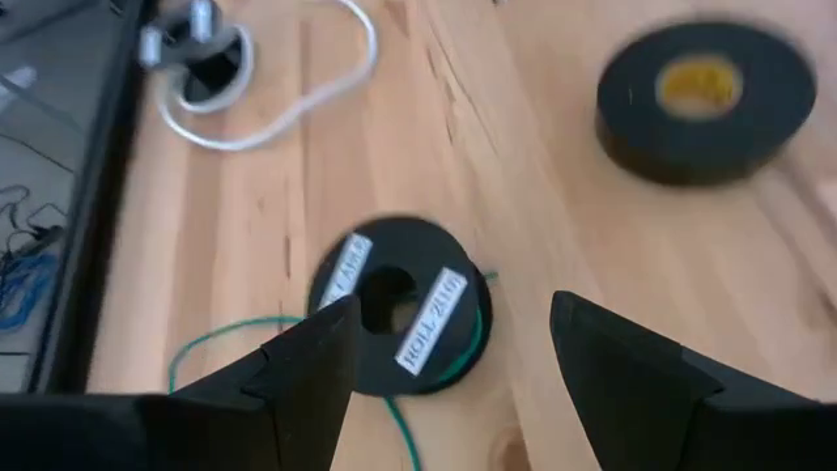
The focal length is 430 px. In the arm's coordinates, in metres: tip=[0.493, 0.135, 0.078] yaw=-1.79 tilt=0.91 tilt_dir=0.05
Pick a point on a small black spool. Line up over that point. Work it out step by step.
Small black spool: at (398, 305)
Where the gripper would land: (506, 371)
Error right in the image ~ -0.036 m
Error up in the image ~ 0.023 m
Image right, in the arm's axes = (cos(yaw), sin(yaw)) = (cos(-1.79), sin(-1.79)) = (-0.217, -0.976)
Image up, in the arm's axes = (-sin(yaw), cos(yaw)) = (0.976, -0.217)
Move = error right * image right + error up * image up = -0.036 * (-0.217, -0.976) + 0.023 * (0.976, -0.217) = (0.030, 0.030) m
Target = tip + move = (0.493, 0.135) + (0.030, 0.030) = (0.523, 0.165) m
Distance to move = sqrt(0.030**2 + 0.030**2) = 0.042 m
Lined up already (within 0.02 m)? 0.042 >= 0.02, so no
